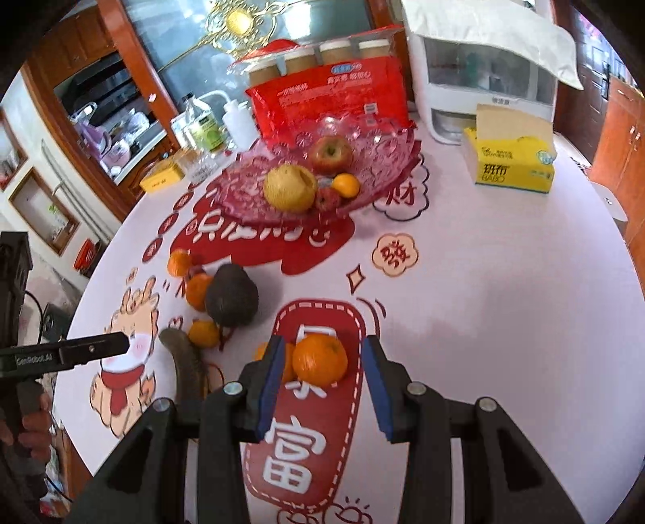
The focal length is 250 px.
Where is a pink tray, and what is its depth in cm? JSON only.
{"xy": [386, 150], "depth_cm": 30.2}
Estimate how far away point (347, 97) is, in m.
0.340
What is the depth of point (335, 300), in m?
0.244
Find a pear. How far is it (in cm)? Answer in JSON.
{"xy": [290, 184], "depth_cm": 27.0}
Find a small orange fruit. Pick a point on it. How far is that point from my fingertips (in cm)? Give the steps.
Where the fingertips would meet: at (325, 345), depth ≈ 12.9 cm
Small orange fruit: at (319, 355), depth ≈ 17.9 cm
Ahead = object depth - fingertip depth = 17.9 - 12.9 = 5.0 cm
Right of the fingertips ≈ -0.5 cm
Down from the fingertips ≈ 2.2 cm
Distance = sqrt(ahead^2 + right^2 + down^2) = sqrt(5.0^2 + (-0.5)^2 + 2.2^2) = 5.5 cm
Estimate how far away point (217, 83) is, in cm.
46.1
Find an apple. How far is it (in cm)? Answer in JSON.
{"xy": [332, 153], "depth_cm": 31.3}
